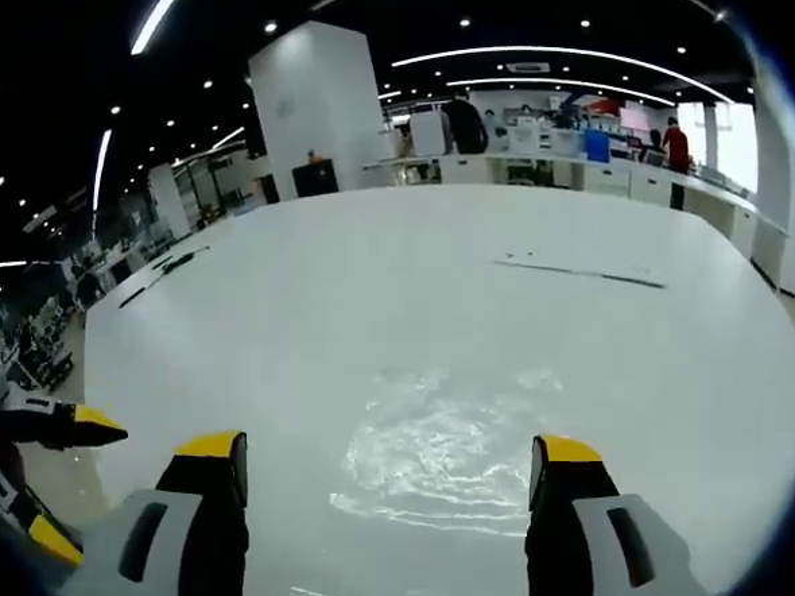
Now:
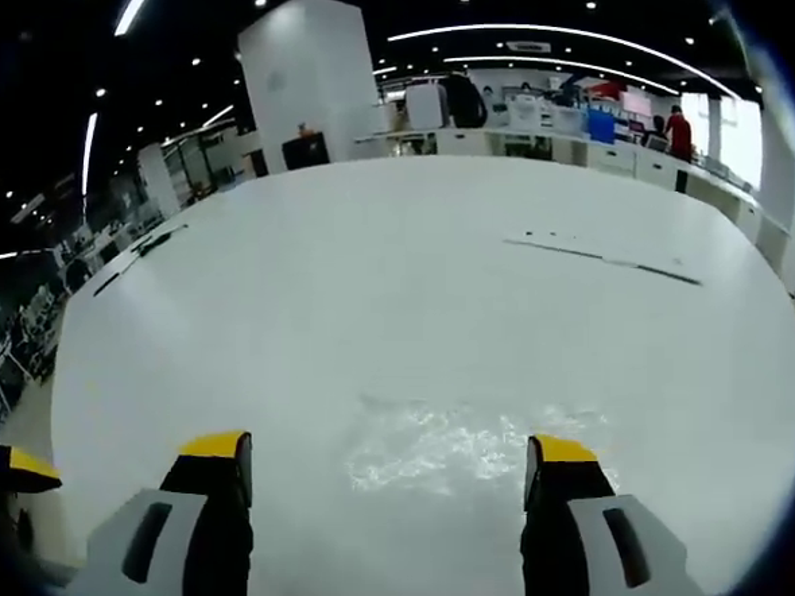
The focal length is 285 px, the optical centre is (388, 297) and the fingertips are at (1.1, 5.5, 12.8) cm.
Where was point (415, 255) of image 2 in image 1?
[417, 272]
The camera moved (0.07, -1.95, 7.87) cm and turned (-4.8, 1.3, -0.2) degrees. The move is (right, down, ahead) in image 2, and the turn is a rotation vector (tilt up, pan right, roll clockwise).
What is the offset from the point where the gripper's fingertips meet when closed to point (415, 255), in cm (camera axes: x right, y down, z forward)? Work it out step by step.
Same point in image 1: (417, 272)
Lens distortion: small
With the camera's turn undone = (417, 272) rotated by (4.8, -1.3, 0.2) degrees = (411, 248)
Disparity in y = 248 - 255 = -7 px, too small to triangulate
Estimated depth ≈ 33.0 cm
Right of the camera = (x - centre x) × depth / focal length = (415 - 388) × 33.0 / 285 = 3.1 cm
Down from the camera = (y - centre y) × depth / focal length = (255 - 297) × 33.0 / 285 = -4.9 cm
From the fingertips = (right, down, depth) - fingertips = (3.1, -4.9, 33.0) - (1.1, 5.5, 12.8) = (2.0, -10.4, 20.2) cm
Is that point where the fingertips would close? no
